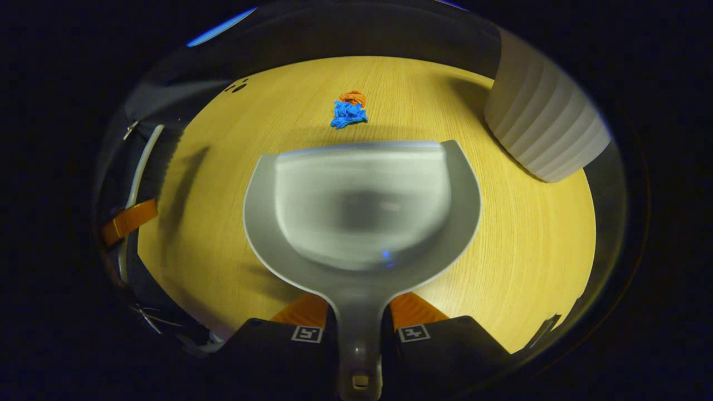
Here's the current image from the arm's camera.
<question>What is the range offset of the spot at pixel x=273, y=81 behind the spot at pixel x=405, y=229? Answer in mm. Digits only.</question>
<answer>146</answer>
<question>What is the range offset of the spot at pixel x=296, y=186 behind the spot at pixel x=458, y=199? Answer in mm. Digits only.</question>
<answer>40</answer>
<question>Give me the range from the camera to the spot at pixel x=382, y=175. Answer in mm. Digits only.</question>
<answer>163</answer>
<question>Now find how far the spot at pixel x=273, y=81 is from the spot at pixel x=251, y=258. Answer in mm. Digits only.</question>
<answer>437</answer>
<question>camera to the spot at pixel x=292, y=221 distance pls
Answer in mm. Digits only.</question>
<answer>161</answer>
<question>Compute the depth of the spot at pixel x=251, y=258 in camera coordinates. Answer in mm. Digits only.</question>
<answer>153</answer>
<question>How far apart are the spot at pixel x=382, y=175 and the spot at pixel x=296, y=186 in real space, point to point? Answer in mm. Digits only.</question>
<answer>86</answer>
